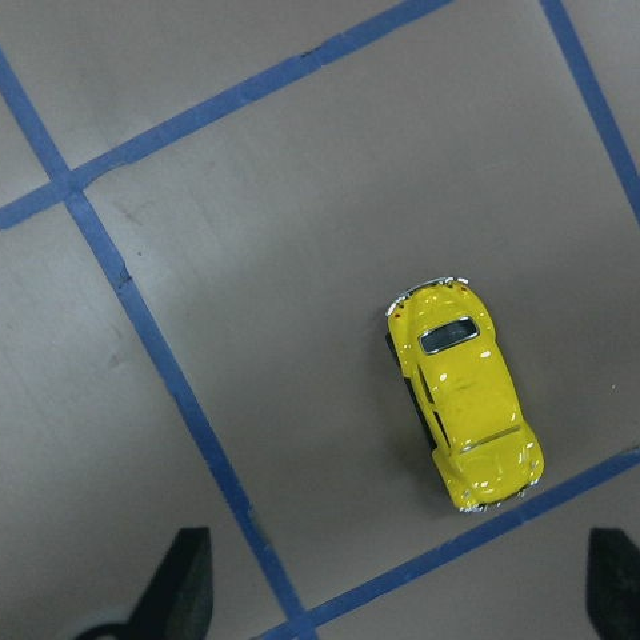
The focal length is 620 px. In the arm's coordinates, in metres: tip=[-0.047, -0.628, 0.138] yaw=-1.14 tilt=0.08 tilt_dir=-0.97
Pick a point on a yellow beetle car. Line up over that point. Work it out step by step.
Yellow beetle car: pixel (442, 339)
Where the gripper would land: (351, 416)
Offset right in the picture ≈ 0.037 m
Offset up in the picture ≈ 0.040 m
Picture right, in the arm's axes = (cos(yaw), sin(yaw)) = (cos(-1.14), sin(-1.14)) = (0.418, -0.909)
Picture up, in the arm's axes = (-sin(yaw), cos(yaw)) = (0.909, 0.418)
Move = offset right × picture right + offset up × picture up = 0.037 × (0.418, -0.909) + 0.040 × (0.909, 0.418) = (0.052, -0.017) m
Target = tip + move = (-0.047, -0.628) + (0.052, -0.017) = (0.005, -0.645) m
Distance to move = √(0.052² + (-0.017)²) = 0.055 m
Already lined up (within 0.02 m)? 0.055 ≥ 0.02, so no
